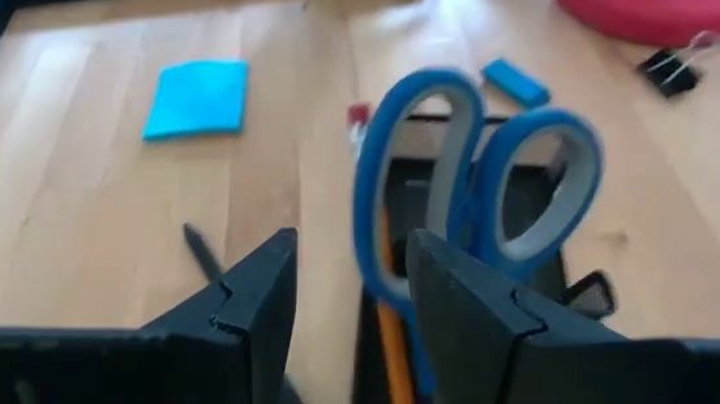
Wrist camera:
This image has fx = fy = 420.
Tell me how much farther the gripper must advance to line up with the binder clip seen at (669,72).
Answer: roughly 20.1 centimetres
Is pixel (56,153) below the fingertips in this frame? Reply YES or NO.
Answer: NO
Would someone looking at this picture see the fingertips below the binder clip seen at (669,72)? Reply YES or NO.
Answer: YES
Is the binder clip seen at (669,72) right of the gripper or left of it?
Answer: right
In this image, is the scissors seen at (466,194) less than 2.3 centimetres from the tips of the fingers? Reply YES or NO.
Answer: NO
